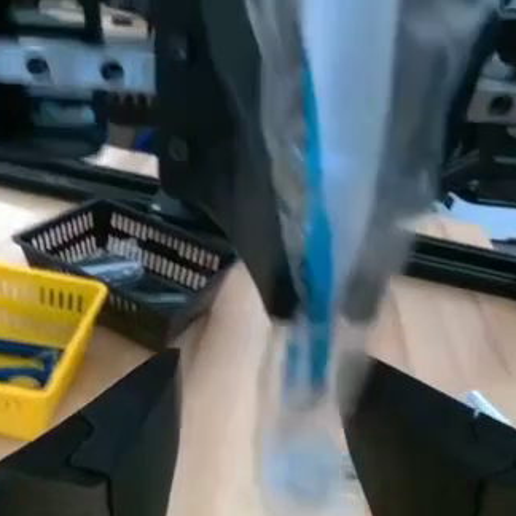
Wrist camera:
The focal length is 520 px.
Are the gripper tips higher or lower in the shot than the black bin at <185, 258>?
lower
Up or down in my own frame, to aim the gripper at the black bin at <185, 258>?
down
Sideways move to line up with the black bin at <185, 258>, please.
left by 3.9 cm
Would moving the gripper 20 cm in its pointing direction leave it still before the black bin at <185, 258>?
yes
